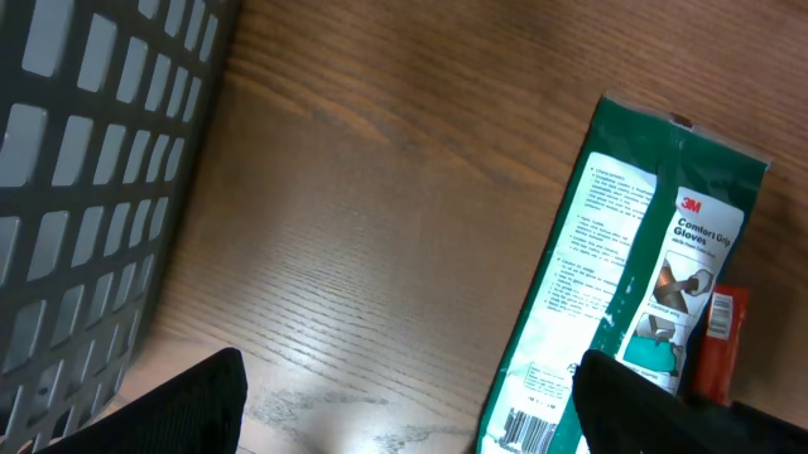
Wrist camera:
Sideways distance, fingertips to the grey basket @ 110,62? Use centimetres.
11.1 centimetres to the left

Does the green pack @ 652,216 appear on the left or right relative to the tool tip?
right

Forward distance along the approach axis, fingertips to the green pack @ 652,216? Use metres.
0.194 metres

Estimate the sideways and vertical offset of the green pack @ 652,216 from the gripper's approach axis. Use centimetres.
17.4 centimetres to the right, 4.8 centimetres down

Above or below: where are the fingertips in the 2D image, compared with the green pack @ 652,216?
below

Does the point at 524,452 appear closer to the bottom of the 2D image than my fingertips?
yes

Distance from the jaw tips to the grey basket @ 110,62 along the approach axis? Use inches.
3.6 inches

